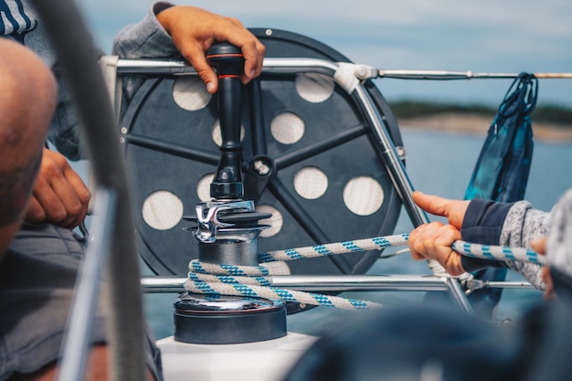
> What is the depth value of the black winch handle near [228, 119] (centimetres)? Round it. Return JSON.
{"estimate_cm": 170}
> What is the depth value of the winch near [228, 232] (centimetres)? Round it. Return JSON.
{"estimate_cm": 141}
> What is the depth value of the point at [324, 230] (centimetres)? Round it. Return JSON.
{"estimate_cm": 184}
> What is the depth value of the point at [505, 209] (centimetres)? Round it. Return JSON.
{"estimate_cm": 121}
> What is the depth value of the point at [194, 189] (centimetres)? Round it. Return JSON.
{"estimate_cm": 182}
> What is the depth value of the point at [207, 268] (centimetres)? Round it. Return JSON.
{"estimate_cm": 142}
